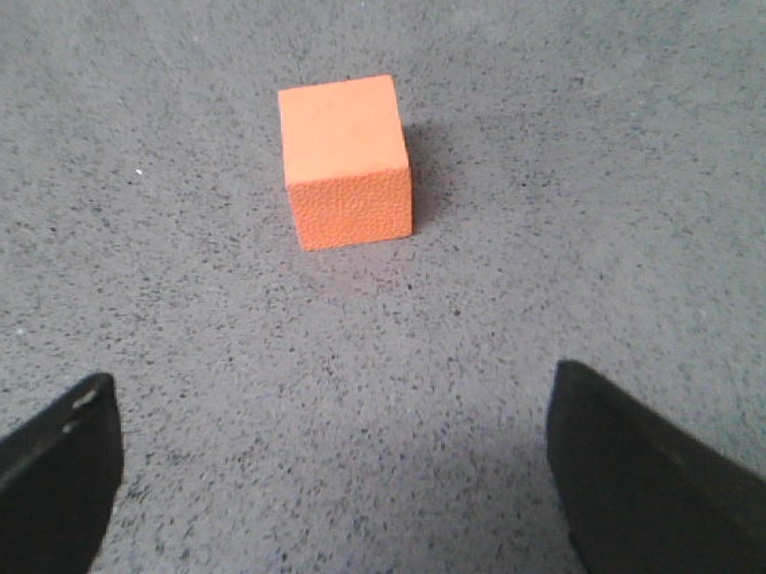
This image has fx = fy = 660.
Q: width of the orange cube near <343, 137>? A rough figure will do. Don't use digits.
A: Fifty-seven millimetres.
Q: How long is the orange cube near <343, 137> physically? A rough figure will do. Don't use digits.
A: Eighty-three millimetres.
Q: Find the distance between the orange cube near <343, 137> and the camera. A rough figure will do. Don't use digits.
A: Three hundred sixteen millimetres.
